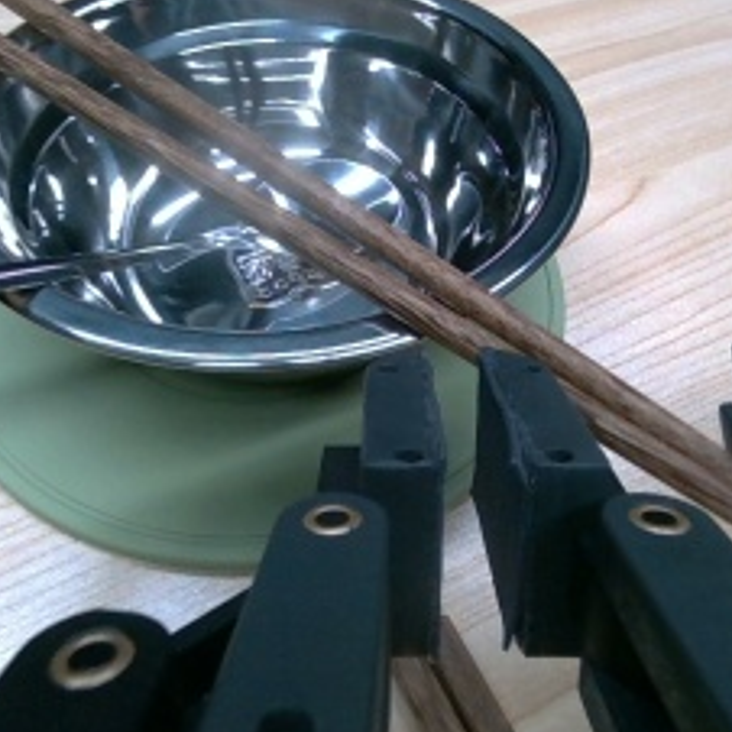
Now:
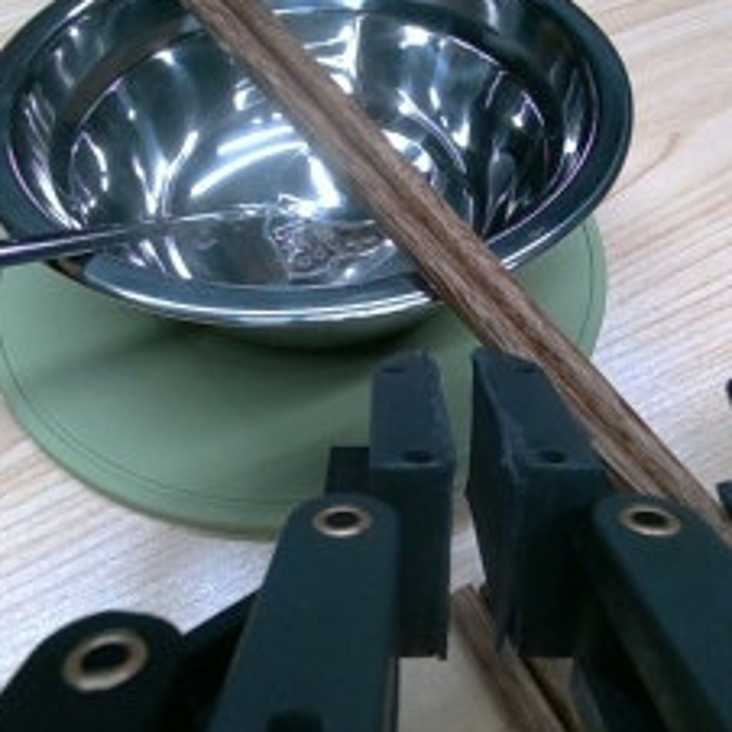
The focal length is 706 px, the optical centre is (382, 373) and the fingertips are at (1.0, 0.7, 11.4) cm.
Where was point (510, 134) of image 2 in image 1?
[474, 171]
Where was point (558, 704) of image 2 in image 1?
out of view
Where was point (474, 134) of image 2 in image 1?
[438, 170]
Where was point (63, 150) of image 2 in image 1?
[20, 180]
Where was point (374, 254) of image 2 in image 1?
[337, 286]
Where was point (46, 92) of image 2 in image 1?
[7, 119]
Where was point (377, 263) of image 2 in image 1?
[339, 296]
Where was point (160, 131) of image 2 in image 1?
[120, 160]
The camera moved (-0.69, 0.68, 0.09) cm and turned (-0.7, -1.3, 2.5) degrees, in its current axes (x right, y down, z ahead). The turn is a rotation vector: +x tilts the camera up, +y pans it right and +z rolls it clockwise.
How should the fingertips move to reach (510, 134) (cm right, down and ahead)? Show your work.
Match in image 1: (474, 171)
Lens distortion: small
Corrected for the turn = (474, 171) rotated by (0.7, 1.3, -2.5) degrees = (482, 157)
Disparity in x = 482 - 510 = -28 px
Pixels from centre = 482 - 382 = 100 px
Depth = (focal length * move right - pixels from centre * move ahead) / disparity = (706 * (-0.69) - 100 * 0.09) / (-28) = (-487.14 - 9) / (-28) = -496.14 / (-28) = 17.7 cm
Right of the camera = (x - centre x) * depth / focal length = (510 - 382) * 17.7 / 706 = 3.2 cm
Down from the camera = (y - centre y) * depth / focal length = (134 - 373) * 17.7 / 706 = -6.0 cm
Offset = (right, down, depth) - fingertips = (3.2, -6.0, 17.7) - (1.0, 0.7, 11.4) = (2.2, -6.7, 6.3) cm
If I closed now, would that point be between the fingertips? no
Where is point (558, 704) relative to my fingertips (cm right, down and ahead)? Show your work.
Match in image 1: out of view, so can't triangulate
Estimated depth: about 10.9 cm
Right of the camera = (x - centre x) * depth / focal length = (558 - 382) * 10.9 / 706 = 2.7 cm
Down from the camera = (y - centre y) * depth / focal length = (704 - 373) * 10.9 / 706 = 5.1 cm
Offset = (right, down, depth) - fingertips = (2.7, 5.1, 10.9) - (1.0, 0.7, 11.4) = (1.7, 4.4, -0.5) cm
If I closed now, would that point be between the fingertips? no
